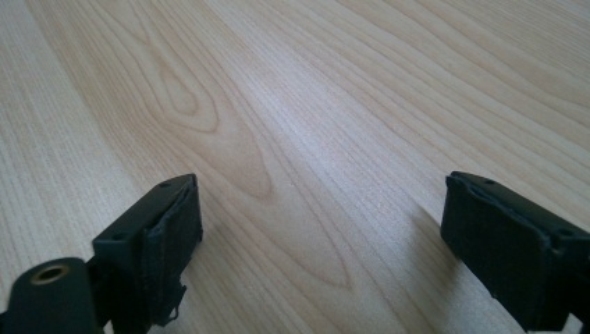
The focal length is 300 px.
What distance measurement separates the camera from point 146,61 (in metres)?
0.140

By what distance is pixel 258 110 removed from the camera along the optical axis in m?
0.126

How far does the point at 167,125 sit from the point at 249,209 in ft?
0.167

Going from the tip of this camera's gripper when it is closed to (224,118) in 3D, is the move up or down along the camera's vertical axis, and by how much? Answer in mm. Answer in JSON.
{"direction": "up", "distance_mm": 26}

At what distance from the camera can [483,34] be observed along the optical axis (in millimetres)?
150

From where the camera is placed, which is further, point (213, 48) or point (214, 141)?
point (213, 48)

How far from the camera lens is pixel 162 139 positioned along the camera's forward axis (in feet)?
0.390

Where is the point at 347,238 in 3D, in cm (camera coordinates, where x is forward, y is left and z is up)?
(10.0, -1.7, -2.4)

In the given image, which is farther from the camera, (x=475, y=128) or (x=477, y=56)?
(x=477, y=56)

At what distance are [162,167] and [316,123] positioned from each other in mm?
62

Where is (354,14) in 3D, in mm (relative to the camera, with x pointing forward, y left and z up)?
(157, -31, 79)

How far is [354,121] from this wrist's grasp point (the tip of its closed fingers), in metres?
0.031

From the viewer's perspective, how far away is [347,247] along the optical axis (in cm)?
9.8

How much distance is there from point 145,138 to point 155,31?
2.60 inches

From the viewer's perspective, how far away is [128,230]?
57mm

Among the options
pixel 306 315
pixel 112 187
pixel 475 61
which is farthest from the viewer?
pixel 475 61

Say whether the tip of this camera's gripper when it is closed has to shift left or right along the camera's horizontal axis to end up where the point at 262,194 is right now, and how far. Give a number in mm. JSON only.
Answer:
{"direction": "left", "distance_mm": 20}

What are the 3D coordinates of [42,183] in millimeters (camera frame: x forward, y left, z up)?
(110, 92, -6)

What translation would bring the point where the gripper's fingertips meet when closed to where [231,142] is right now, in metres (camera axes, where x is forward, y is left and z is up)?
(0.006, 0.033, 0.016)

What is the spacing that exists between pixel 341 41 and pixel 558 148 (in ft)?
0.332

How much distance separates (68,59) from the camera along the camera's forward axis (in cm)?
14.2

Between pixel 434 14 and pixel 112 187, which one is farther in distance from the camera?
pixel 434 14

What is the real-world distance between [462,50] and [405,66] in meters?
0.031

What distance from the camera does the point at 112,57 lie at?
14.2cm

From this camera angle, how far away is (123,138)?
0.119 metres

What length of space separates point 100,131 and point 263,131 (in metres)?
0.066

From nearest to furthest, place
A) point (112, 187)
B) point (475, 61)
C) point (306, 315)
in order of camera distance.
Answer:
point (306, 315), point (112, 187), point (475, 61)
